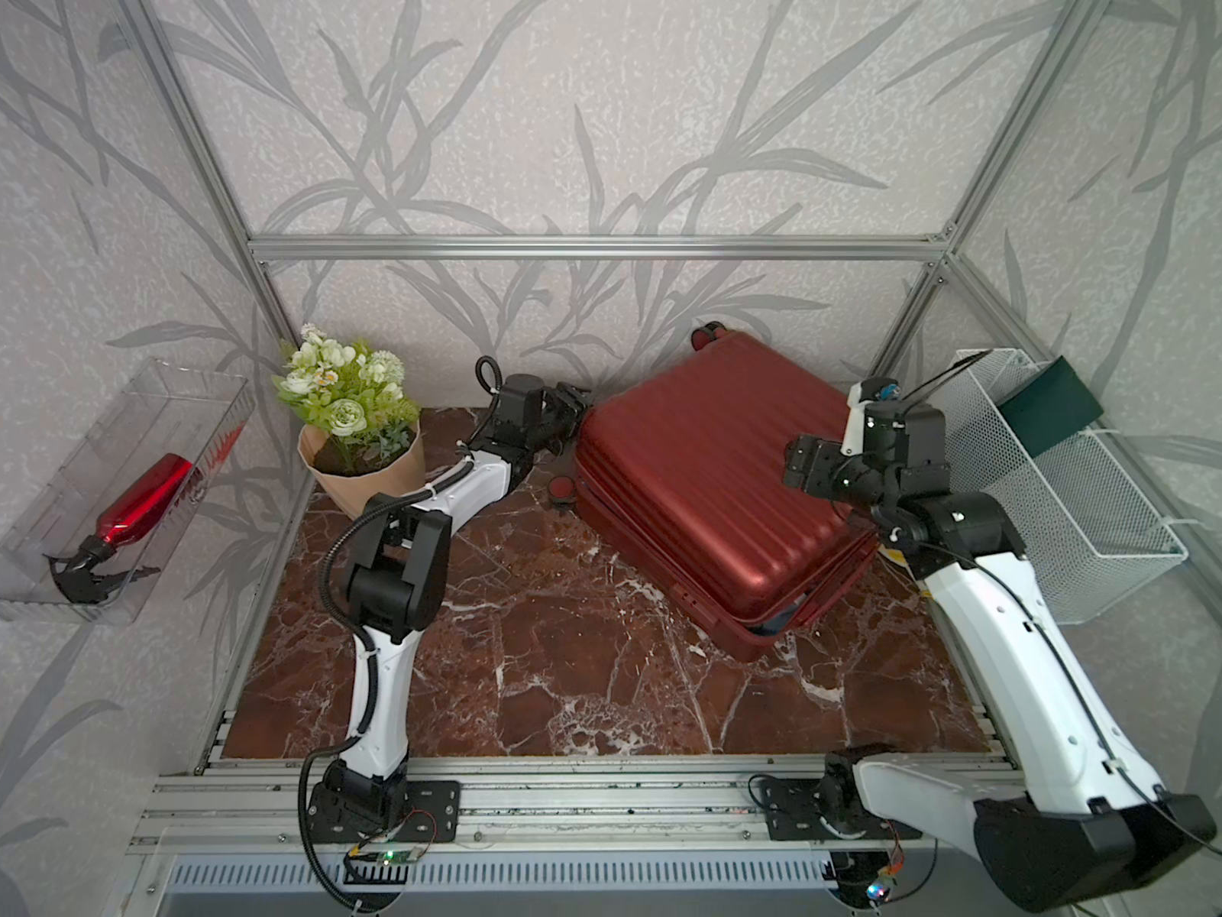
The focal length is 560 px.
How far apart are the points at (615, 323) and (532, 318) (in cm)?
16.5
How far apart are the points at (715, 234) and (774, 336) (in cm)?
27.4
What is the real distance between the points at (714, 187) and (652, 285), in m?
0.20
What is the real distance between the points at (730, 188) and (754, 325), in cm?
29.1
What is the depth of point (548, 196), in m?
0.91
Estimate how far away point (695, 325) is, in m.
1.12
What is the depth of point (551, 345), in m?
1.15
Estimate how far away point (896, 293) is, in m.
1.06
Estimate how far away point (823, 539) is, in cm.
77.1
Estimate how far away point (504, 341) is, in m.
1.14
